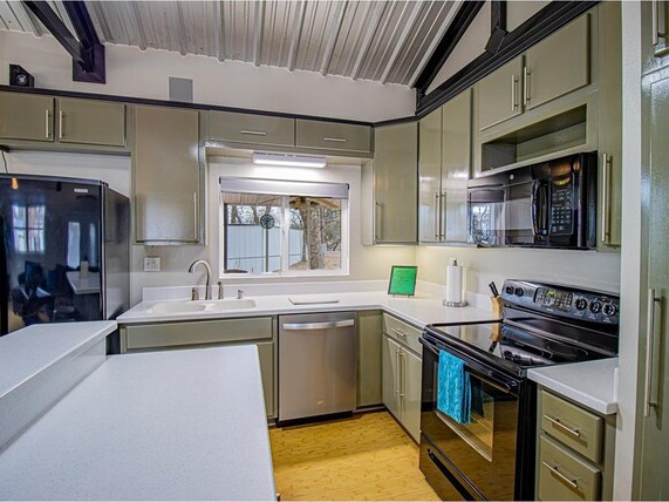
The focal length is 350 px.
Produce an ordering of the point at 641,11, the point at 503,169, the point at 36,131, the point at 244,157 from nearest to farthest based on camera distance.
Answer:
the point at 641,11
the point at 503,169
the point at 36,131
the point at 244,157

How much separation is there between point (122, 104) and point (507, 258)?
2903 mm

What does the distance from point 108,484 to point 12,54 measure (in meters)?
3.27

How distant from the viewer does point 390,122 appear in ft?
9.58

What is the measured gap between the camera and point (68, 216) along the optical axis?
204cm

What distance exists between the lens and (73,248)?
2.05 meters

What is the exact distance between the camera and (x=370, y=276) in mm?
3361

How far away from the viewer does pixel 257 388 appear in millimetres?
1182

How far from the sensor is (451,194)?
243cm

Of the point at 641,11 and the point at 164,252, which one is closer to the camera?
the point at 641,11

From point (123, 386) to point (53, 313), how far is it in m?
1.24

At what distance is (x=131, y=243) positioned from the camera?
2.50 meters

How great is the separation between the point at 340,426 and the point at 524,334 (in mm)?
1499

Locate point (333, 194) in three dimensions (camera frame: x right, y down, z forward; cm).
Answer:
(-1, -53, 323)

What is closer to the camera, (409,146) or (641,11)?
(641,11)

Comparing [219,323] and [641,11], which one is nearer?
[641,11]

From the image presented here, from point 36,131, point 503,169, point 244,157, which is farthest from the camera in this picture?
point 244,157

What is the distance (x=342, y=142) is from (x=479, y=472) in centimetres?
239

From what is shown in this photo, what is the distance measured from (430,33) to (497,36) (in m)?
0.68

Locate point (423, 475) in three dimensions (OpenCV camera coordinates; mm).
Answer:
(528, 1328, 2048)

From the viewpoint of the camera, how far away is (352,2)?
8.06 feet

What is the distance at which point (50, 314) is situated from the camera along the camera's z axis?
6.60 feet

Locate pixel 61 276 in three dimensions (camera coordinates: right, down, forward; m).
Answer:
(-1.59, 0.15, 2.03)
